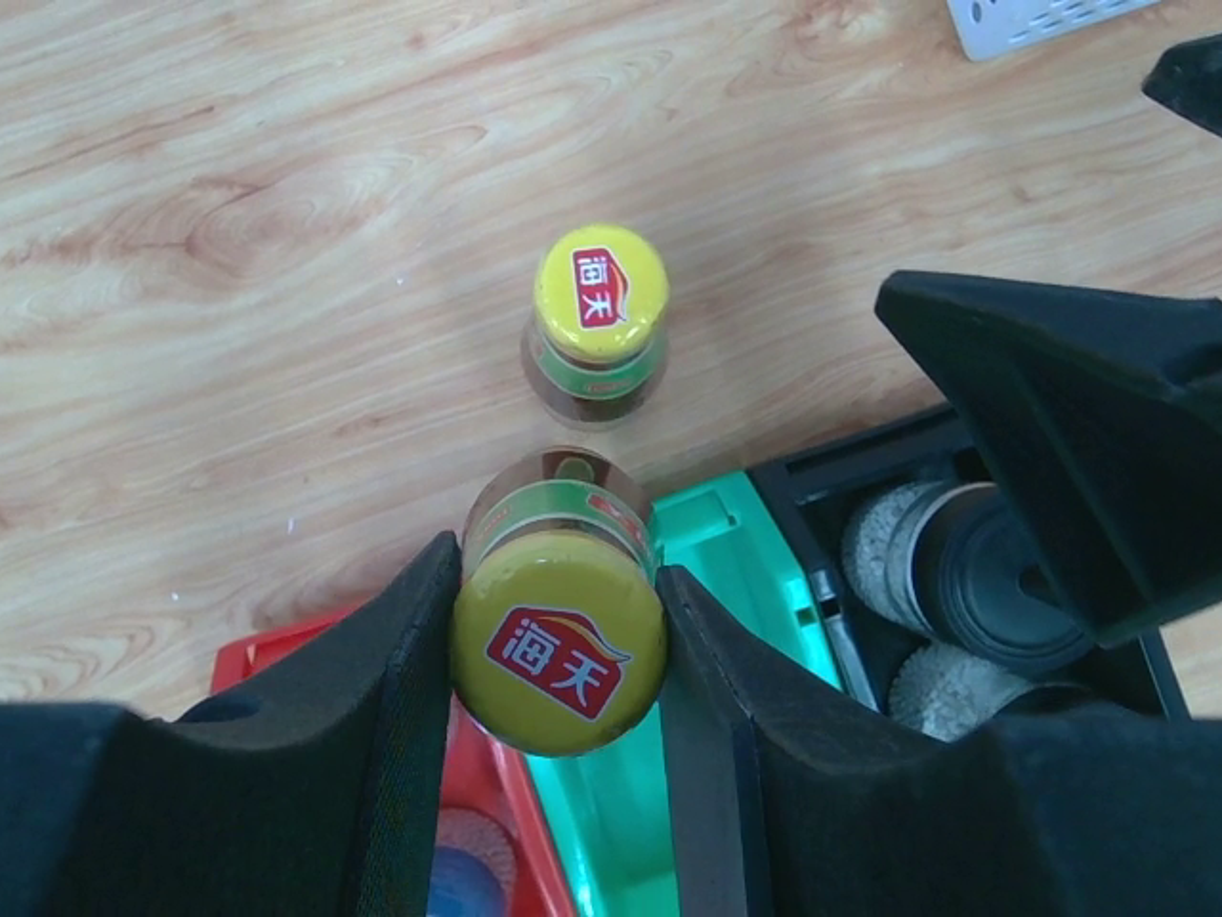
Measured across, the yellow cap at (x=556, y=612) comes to 31 millimeters.
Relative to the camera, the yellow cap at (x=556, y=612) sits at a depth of 118 millimeters.
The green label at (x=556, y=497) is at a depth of 145 millimeters.
